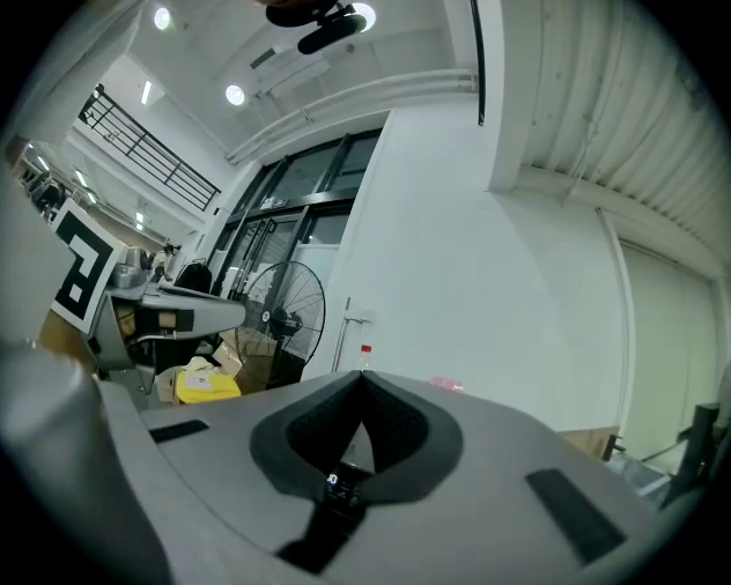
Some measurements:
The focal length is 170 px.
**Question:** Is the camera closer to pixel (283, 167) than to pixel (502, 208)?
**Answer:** No

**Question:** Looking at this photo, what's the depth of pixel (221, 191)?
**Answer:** 4094 mm

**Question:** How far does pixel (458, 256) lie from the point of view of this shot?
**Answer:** 1076 mm

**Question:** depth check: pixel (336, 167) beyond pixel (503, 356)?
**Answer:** Yes

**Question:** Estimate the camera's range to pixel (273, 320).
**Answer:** 1053 mm

